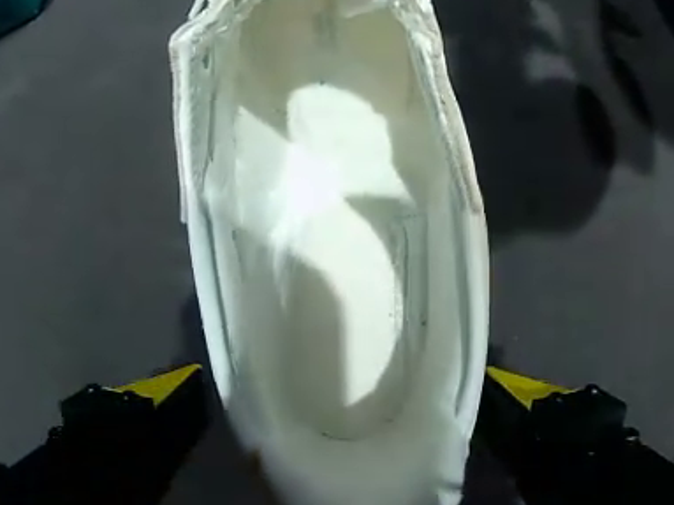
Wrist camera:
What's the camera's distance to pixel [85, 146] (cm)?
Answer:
18.2 cm.
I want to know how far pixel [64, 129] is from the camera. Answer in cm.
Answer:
18.3 cm.
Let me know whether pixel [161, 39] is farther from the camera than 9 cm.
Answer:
Yes.
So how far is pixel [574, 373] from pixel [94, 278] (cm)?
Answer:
27.5 cm.
